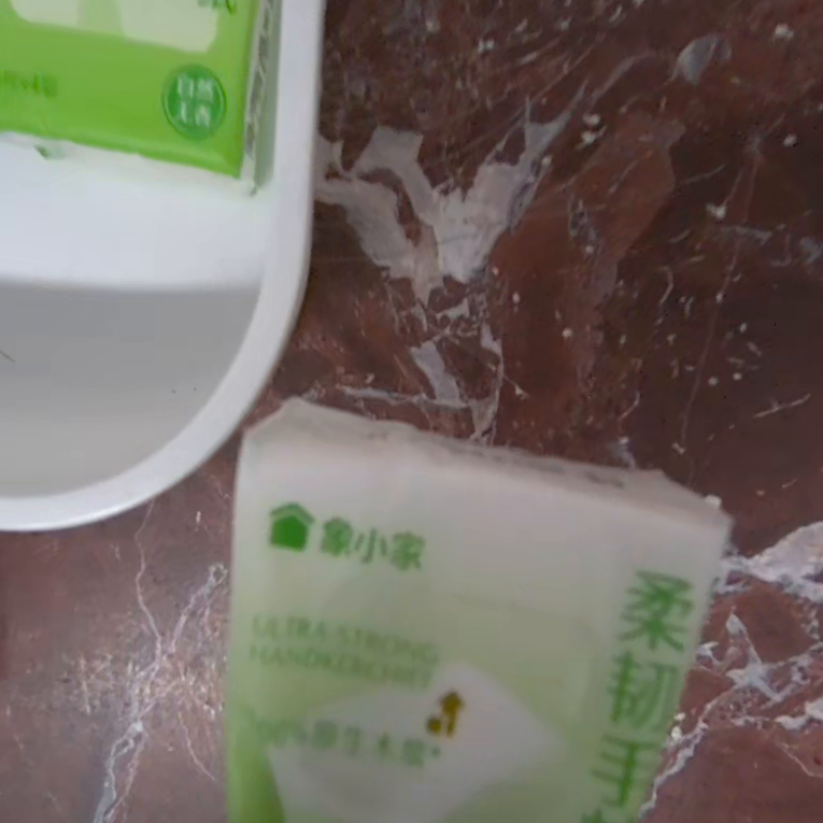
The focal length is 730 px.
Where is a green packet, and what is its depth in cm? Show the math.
Location: (468, 602)
Endpoints: (226, 726), (641, 809)
Size in pixels = sqrt((641 - 226)^2 + (809 - 726)^2) = 423 px
True size: about 4.6 cm
Distance = focal length * true size / size in pixels = 730 * 4.6 / 423 = 7.9 cm
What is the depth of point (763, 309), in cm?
17.4
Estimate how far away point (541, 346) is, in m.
0.178
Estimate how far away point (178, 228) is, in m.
0.174
